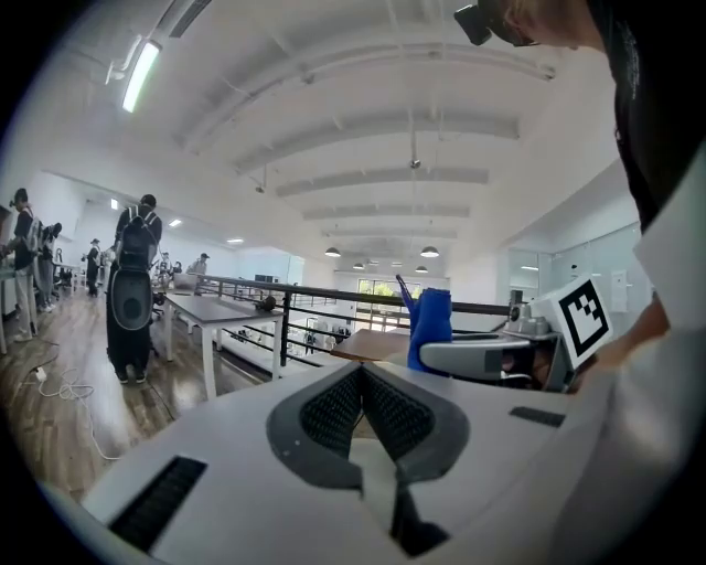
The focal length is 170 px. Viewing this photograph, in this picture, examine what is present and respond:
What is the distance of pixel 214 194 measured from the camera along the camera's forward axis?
2978mm

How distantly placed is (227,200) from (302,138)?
8.123ft

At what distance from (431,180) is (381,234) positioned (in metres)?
2.93

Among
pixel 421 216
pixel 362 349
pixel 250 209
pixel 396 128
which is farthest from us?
pixel 421 216

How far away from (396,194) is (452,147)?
1.96 m

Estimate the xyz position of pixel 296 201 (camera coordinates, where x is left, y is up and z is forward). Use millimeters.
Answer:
(1897, 2518, 4809)

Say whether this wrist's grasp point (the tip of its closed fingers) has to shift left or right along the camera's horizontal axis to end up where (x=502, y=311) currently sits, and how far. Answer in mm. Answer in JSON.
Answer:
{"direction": "right", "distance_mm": 1182}

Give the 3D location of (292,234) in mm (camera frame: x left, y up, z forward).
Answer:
(2220, 1635, 5521)

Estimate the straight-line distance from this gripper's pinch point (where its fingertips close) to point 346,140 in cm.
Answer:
331.3

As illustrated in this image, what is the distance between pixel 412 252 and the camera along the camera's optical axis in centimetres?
624.2

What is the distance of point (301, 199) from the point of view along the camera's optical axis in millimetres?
4684

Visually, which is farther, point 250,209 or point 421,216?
point 421,216

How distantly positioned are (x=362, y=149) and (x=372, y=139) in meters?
0.33

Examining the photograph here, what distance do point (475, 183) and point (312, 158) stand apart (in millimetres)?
3715

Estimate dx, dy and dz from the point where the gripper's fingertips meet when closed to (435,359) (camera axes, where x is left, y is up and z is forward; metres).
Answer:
(-0.062, -0.016, 0.024)

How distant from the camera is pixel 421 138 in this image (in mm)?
2281

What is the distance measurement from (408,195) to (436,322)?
480.1 centimetres

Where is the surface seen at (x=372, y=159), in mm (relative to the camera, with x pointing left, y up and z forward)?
(-332, 2565, 3057)

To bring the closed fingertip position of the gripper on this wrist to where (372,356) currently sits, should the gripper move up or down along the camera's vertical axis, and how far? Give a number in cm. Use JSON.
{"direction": "down", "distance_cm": 30.8}

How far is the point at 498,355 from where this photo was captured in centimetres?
10.5

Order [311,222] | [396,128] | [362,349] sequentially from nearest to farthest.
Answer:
[362,349], [396,128], [311,222]

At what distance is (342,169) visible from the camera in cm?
346.1

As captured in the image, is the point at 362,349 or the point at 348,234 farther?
the point at 348,234

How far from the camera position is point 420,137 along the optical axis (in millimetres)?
2256

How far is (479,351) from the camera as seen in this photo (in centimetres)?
11.4

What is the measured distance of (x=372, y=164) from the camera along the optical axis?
324.6 centimetres

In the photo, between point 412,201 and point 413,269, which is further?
point 413,269
